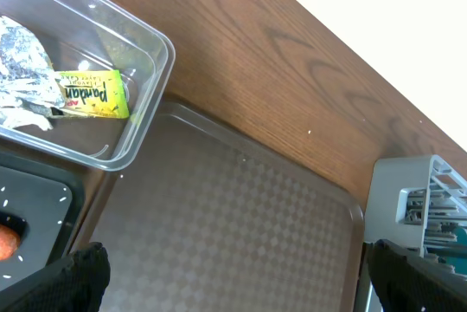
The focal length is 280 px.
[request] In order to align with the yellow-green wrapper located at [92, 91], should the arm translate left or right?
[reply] left
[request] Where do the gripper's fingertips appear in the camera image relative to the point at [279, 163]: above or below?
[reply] below
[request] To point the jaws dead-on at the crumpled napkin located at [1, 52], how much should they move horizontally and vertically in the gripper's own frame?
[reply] 20.0 cm left, then 4.7 cm up
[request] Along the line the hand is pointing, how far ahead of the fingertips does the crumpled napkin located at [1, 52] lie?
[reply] 17.9 cm
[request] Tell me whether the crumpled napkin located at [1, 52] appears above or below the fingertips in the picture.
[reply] above
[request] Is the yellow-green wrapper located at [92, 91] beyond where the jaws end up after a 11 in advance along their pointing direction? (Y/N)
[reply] N
